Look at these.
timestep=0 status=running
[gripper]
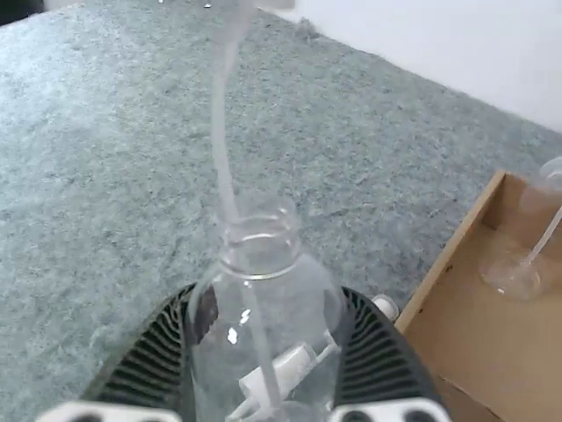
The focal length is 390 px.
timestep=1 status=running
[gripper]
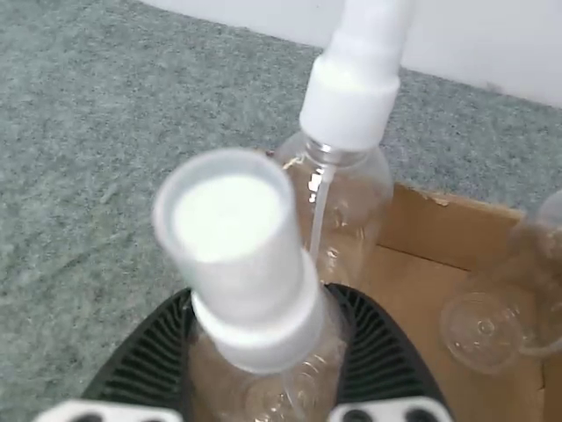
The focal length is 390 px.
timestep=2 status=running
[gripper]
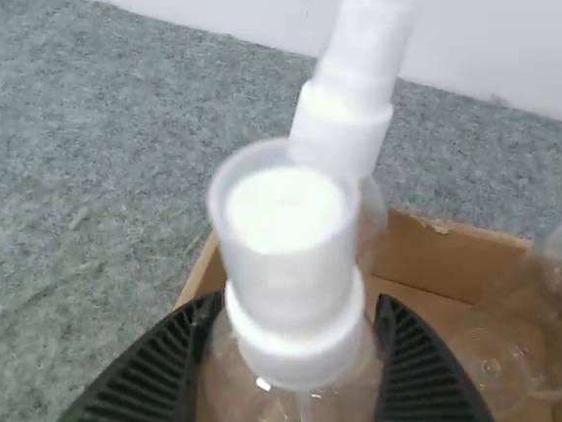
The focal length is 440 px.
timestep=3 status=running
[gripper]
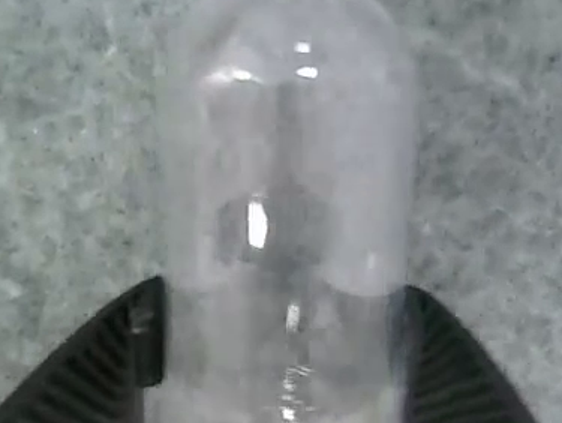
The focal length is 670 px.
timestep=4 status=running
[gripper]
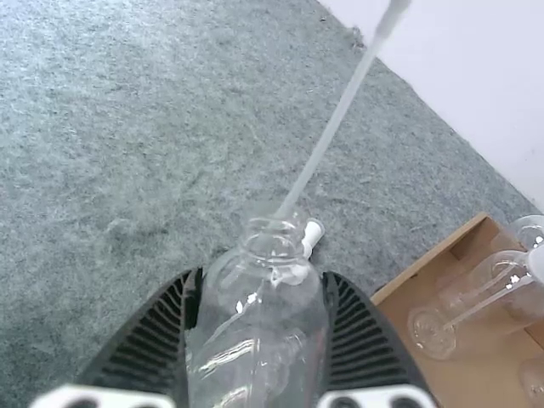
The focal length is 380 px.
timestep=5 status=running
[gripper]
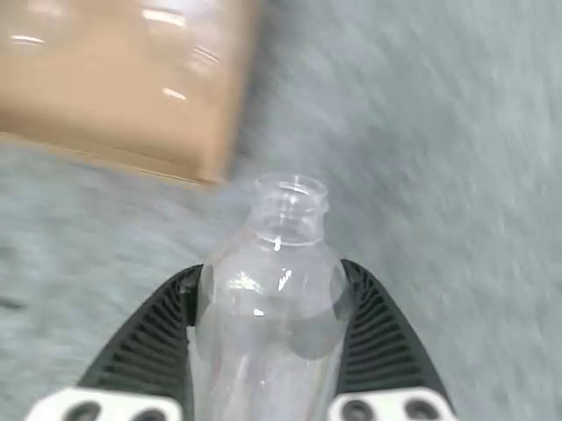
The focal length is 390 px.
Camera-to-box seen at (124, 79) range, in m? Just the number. 0.231
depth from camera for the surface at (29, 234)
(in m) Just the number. 0.220
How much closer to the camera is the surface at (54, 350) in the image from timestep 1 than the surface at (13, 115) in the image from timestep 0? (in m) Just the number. 0.117
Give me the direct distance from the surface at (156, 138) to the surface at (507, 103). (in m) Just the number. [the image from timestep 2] 0.322
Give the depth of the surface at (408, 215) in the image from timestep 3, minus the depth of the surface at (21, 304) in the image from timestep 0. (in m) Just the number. -0.106
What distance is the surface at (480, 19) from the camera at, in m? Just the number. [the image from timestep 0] 0.396
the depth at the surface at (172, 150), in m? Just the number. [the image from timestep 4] 0.302
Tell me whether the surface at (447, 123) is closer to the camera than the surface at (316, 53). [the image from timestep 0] yes
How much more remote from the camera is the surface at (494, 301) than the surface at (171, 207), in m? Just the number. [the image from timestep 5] 0.042
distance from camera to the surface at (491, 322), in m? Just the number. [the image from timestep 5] 0.275
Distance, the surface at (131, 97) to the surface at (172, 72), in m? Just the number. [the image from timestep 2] 0.048
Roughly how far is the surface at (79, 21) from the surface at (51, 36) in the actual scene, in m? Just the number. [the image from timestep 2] 0.033
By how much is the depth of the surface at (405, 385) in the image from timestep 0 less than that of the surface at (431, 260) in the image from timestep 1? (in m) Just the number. 0.211
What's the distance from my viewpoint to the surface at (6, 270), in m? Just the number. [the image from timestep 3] 0.135
